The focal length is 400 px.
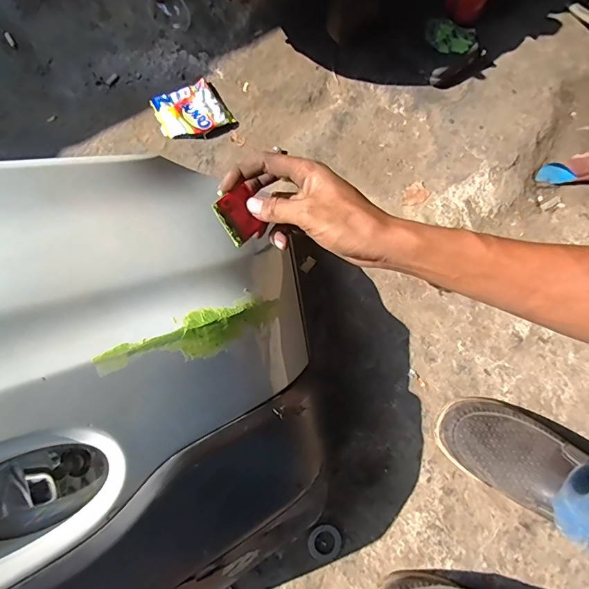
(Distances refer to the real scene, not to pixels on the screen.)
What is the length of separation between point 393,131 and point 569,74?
307 mm

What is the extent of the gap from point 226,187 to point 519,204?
0.518 metres

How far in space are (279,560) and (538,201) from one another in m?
0.665

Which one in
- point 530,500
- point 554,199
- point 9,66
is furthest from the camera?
point 9,66

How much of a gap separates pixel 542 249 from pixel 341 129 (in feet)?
1.526

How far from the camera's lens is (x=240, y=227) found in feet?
1.196

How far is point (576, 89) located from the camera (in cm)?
68.2

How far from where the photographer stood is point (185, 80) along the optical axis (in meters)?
0.735

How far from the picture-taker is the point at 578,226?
2.087 ft

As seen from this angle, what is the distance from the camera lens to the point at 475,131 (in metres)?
0.660

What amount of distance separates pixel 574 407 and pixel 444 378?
0.614 feet

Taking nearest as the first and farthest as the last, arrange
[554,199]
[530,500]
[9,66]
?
[530,500]
[554,199]
[9,66]

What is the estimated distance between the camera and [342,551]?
534mm

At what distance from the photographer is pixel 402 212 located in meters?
0.661

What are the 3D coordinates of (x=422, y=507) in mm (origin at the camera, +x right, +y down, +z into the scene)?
(172, 286, 542)

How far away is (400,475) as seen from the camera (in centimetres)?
55.6

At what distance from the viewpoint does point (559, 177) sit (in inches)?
25.85

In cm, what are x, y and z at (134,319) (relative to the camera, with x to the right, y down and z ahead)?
(-13.5, 2.1, 34.1)

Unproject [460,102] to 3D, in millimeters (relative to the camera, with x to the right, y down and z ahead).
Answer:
(278, -322, 676)

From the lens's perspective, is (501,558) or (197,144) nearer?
(501,558)

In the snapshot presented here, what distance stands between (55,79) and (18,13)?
15.5cm

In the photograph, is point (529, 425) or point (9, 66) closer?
point (529, 425)

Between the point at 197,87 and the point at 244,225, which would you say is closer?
the point at 244,225
